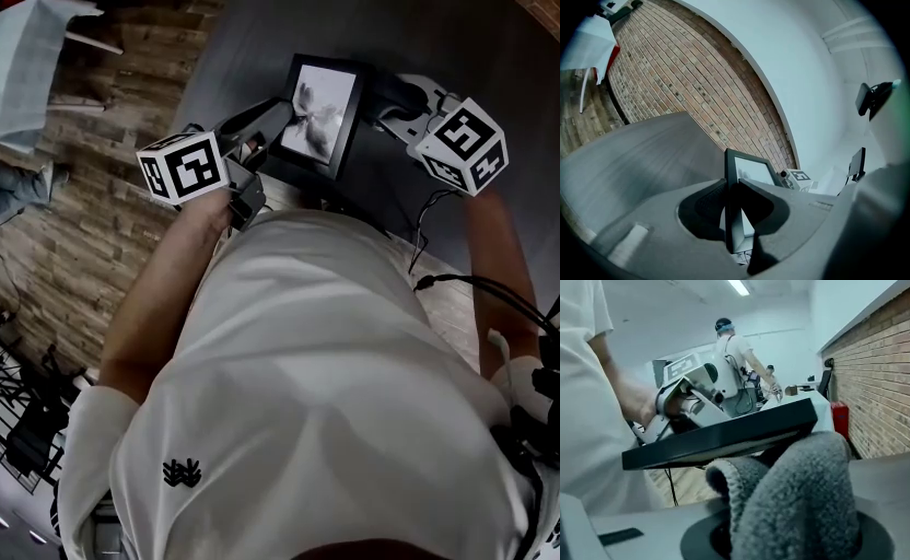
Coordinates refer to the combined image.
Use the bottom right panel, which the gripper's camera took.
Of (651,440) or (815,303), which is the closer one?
(651,440)

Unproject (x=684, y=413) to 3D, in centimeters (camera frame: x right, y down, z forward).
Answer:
(-7.2, -0.8, 23.2)

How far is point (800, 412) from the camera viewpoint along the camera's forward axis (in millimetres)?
80

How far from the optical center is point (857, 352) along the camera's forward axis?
1129mm

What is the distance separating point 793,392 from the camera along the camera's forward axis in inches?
69.71

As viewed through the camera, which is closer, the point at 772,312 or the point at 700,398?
the point at 700,398

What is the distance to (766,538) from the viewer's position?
0.184 ft

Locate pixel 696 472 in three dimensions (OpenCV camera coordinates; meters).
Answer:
(-0.534, 0.680, 2.112)

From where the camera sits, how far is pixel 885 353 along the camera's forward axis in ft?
2.091

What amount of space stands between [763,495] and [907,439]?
1.016 metres

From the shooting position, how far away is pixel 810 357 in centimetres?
345.8

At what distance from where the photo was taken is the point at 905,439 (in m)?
0.525

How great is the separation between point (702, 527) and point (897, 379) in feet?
3.573

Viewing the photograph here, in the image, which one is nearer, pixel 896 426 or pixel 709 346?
pixel 896 426

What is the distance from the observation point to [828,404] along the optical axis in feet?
3.715

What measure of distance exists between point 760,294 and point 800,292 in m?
1.089

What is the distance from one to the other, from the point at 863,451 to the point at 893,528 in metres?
1.472

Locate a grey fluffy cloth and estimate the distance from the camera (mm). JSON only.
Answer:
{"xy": [786, 523], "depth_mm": 57}
